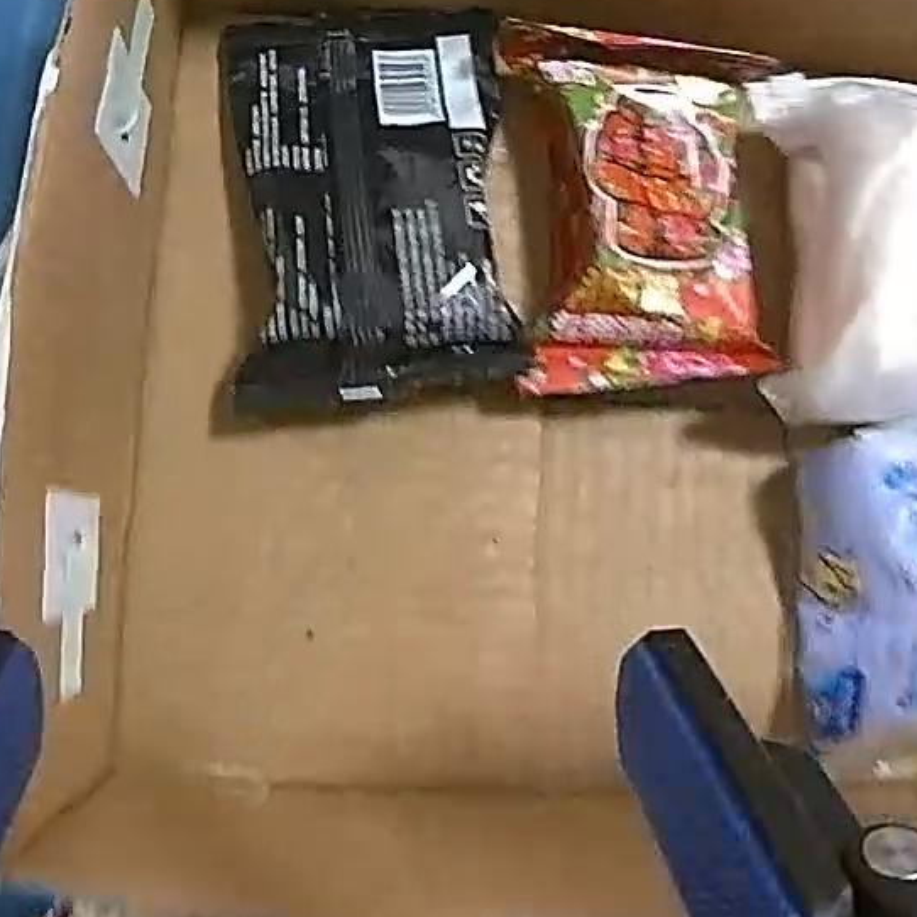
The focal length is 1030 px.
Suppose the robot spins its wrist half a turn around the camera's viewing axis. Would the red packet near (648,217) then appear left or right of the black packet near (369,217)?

left

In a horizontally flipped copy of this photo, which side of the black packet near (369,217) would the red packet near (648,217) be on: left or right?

left

